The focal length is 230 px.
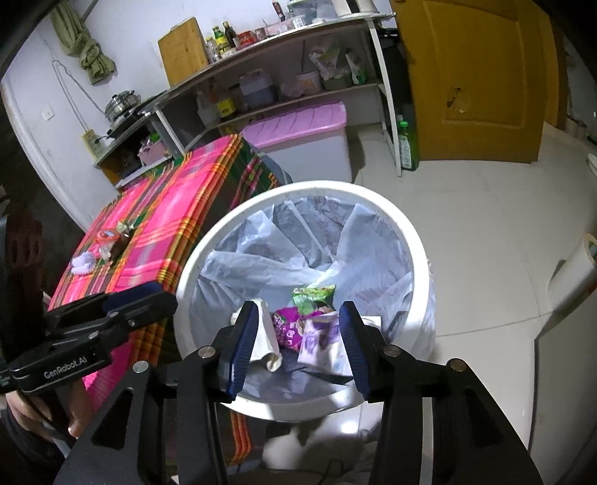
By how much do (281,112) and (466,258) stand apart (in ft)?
3.63

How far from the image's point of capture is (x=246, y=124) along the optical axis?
1.18 m

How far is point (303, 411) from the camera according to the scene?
0.12 m

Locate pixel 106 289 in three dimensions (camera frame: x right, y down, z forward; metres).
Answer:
(-0.276, 0.056, 0.244)

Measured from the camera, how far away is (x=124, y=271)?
0.815 ft

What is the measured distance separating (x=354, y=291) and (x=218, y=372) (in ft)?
0.80

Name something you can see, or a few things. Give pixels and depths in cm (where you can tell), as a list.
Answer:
- purple drink carton [321, 345]: 19.5 cm
- white tissue [84, 263]
- white paper bag [267, 336]: 20.9 cm
- white round bin [410, 243]: 17.2 cm

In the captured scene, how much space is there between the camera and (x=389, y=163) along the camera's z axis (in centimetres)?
102.6

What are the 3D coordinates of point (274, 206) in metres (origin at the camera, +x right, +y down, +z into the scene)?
(-0.028, -0.055, 0.279)

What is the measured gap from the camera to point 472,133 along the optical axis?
741 mm

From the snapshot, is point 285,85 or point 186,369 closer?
point 186,369

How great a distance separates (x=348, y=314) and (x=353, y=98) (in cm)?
134.2

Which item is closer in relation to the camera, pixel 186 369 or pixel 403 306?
pixel 186 369

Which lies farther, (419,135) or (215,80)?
(215,80)

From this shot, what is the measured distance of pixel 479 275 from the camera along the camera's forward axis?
0.56 metres

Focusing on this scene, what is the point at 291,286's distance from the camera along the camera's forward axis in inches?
13.45

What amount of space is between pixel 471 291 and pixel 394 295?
566 millimetres

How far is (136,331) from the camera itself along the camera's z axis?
0.559 ft
